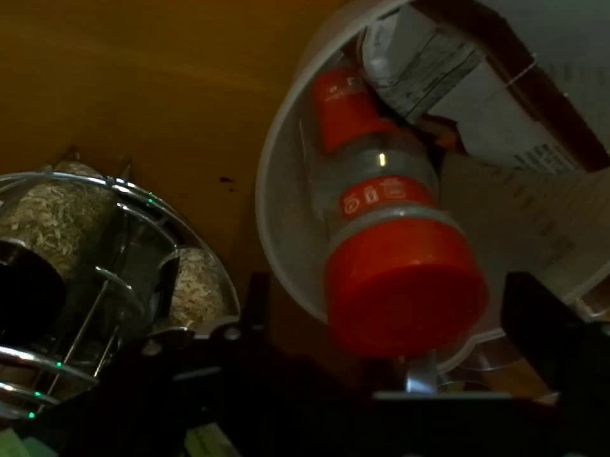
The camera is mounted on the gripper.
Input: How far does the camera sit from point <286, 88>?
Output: 24.9 cm
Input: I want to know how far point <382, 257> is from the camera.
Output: 14.1 cm
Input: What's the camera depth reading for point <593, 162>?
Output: 17.3 cm
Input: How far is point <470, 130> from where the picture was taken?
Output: 18.8 cm
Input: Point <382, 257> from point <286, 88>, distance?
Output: 14.1 cm
